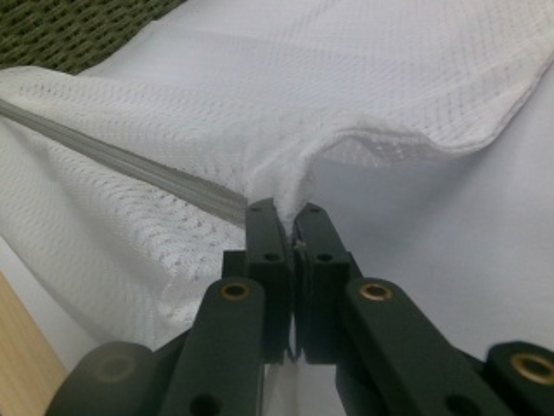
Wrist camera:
Tell me how far into the scene pixel (54, 337) sits, measured from the camera.
Answer:
Approx. 192 mm.
what depth is pixel (341, 184) at
Answer:
Approx. 216 mm.
distance from pixel (54, 337) to pixel (307, 302)?
Answer:
Approx. 175 mm.
What's the depth to pixel (25, 345)?
Answer:
Approx. 207 mm.
Camera-to-pixel (134, 319) range?
Answer:
Approx. 176 mm.
What distance is pixel (307, 302) from the camera at?
Answer:
Approx. 81 mm.
